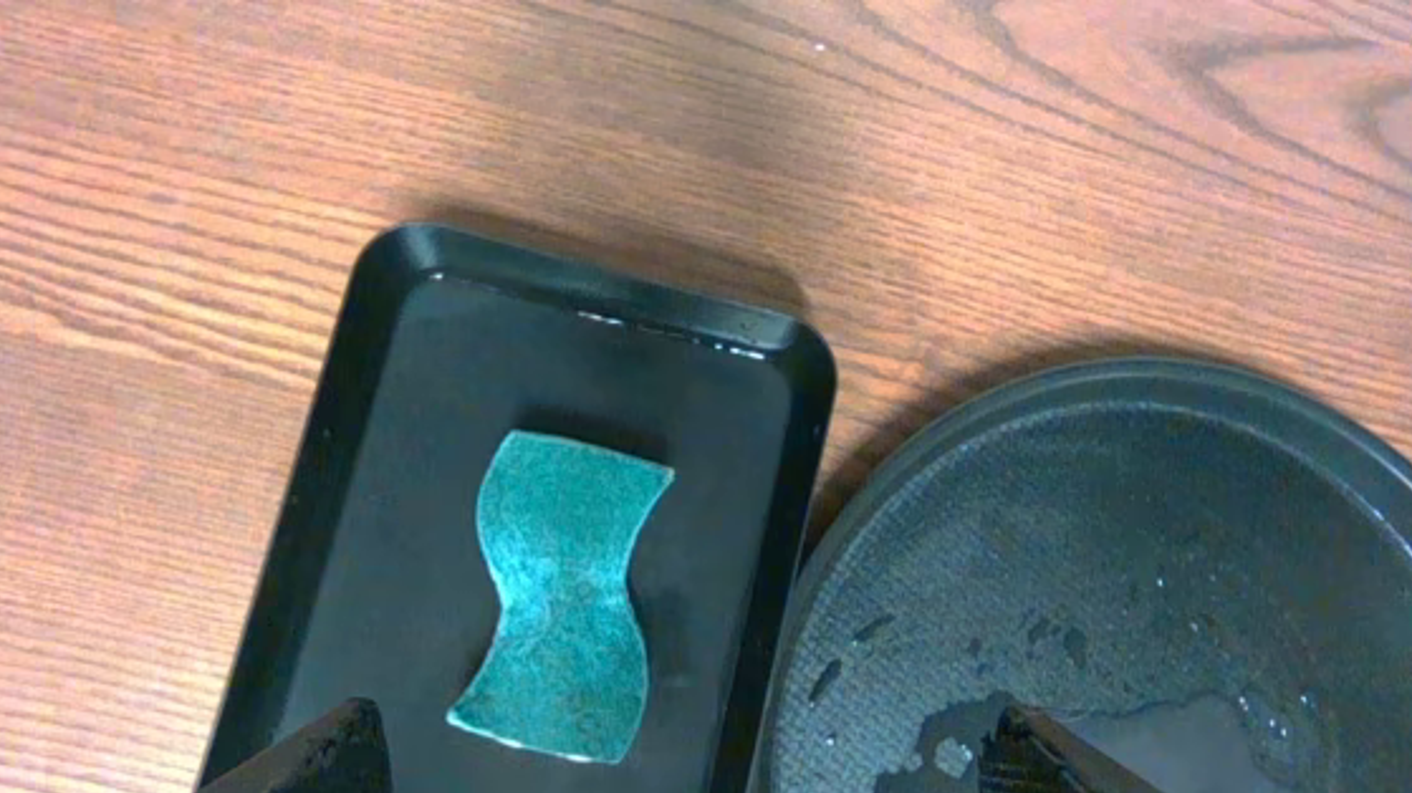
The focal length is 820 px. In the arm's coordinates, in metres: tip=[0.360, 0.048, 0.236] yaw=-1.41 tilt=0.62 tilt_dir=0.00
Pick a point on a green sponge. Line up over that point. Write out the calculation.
Green sponge: at (556, 695)
Where the gripper would land: (616, 631)
Error right in the picture ~ -0.021 m
Error up in the picture ~ -0.023 m
Picture right, in the arm's axes = (cos(yaw), sin(yaw)) = (cos(-1.41), sin(-1.41)) = (0.160, -0.987)
Picture up, in the arm's axes = (-sin(yaw), cos(yaw)) = (0.987, 0.160)
Move = error right * picture right + error up * picture up = -0.021 * (0.160, -0.987) + (-0.023) * (0.987, 0.160) = (-0.026, 0.017) m
New position = tip + move = (0.360, 0.048) + (-0.026, 0.017) = (0.334, 0.065) m
Length of the move = sqrt((-0.026)**2 + 0.017**2) = 0.031 m
Lined up before the move (within 0.02 m)? 0.031 >= 0.02, so no
